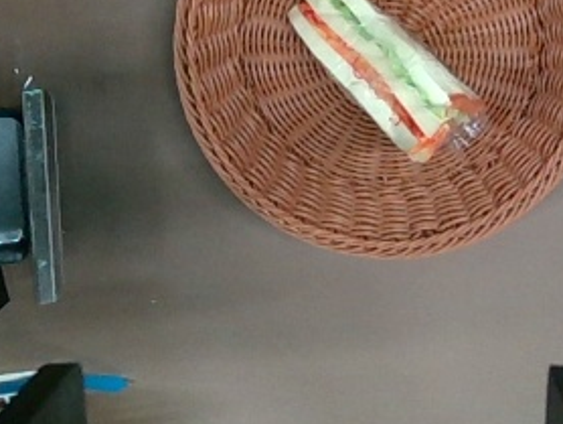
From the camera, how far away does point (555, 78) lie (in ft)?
1.75

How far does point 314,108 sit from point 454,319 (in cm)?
21.8

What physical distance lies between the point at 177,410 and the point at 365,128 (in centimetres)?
31.5

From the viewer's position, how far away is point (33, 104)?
1.753 ft

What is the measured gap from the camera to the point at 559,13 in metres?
0.51

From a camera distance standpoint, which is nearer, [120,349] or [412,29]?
[412,29]

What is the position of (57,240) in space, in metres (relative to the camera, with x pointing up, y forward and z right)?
(-0.018, 0.575, -0.154)

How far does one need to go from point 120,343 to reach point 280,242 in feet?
0.56

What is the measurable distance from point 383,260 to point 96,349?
261mm

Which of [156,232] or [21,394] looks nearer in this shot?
[21,394]

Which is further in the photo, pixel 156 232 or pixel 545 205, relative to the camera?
pixel 156 232

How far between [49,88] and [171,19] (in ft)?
0.36

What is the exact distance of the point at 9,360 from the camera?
2.389ft

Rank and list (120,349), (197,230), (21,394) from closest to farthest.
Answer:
(21,394) → (197,230) → (120,349)

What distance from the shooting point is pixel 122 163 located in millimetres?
638

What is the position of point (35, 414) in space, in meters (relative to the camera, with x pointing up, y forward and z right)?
(-0.032, 0.138, -0.039)

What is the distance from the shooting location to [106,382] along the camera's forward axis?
28.37 inches

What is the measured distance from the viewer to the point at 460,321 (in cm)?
65.6

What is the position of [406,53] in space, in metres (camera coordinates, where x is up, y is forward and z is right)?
(0.098, 0.478, 0.078)

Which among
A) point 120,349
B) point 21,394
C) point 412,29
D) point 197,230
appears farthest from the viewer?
point 120,349

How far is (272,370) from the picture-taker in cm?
69.9

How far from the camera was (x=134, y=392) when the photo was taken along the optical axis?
2.381 ft

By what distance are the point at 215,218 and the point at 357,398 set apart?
0.20 metres
